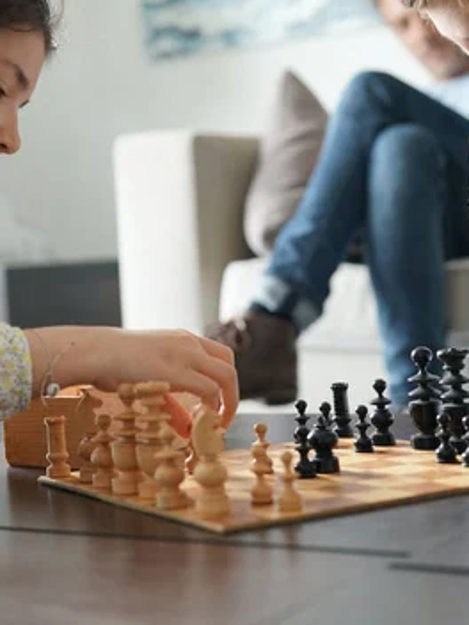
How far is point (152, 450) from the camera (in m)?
1.00
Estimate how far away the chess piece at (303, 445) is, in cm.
108.1
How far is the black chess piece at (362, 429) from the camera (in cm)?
122.9
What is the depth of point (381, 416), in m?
1.27
